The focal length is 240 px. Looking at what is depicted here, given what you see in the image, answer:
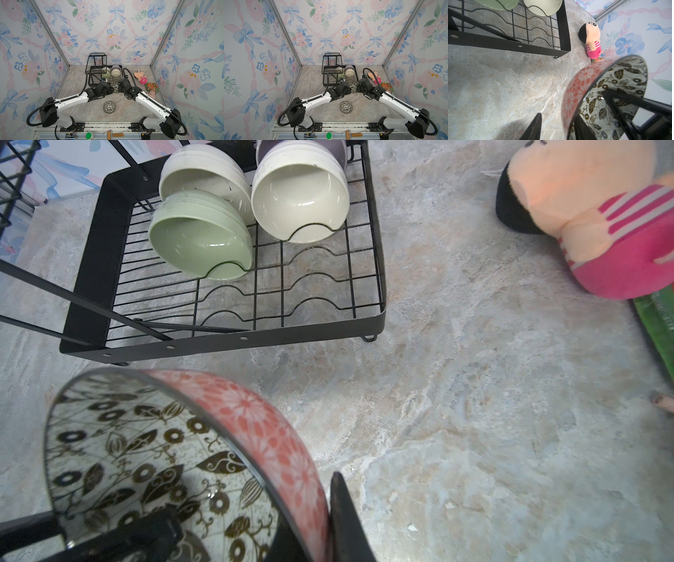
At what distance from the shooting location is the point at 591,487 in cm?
22.4

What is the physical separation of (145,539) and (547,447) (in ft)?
1.097

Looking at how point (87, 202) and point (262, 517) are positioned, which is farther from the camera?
point (87, 202)

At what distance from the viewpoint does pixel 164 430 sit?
0.117 metres

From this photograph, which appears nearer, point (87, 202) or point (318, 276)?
point (318, 276)

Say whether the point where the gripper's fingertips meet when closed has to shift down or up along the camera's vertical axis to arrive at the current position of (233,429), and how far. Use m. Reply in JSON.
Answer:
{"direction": "up", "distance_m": 0.031}

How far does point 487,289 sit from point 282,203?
0.915 ft

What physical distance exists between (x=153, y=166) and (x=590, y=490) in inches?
26.20

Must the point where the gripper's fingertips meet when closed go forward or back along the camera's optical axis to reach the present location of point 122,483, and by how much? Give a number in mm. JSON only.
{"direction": "forward", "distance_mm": 21}

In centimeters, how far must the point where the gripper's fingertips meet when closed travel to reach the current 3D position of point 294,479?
3.3

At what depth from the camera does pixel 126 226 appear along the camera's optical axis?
0.395 metres

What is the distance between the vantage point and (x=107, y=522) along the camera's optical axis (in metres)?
0.115

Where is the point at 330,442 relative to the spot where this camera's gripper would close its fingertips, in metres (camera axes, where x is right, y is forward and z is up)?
(0.008, 0.182, -0.048)

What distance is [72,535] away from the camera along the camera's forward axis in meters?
0.111

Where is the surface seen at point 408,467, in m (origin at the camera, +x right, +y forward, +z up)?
(0.094, 0.256, -0.117)

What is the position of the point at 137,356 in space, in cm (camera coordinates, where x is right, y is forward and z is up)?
(-23.8, 30.4, -0.5)

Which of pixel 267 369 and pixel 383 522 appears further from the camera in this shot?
pixel 267 369

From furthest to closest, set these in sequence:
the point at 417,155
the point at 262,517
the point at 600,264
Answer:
the point at 417,155, the point at 600,264, the point at 262,517

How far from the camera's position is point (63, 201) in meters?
0.509

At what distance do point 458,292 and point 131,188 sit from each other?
1.726 feet

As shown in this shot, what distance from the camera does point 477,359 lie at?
0.271 meters

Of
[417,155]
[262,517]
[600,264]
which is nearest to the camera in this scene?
[262,517]

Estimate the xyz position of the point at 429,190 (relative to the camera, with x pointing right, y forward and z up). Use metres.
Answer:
(0.157, 0.344, 0.219)

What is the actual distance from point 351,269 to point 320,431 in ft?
0.634

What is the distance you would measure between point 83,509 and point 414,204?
431 millimetres

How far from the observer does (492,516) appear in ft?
0.759

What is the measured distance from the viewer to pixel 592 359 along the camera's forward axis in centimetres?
25.1
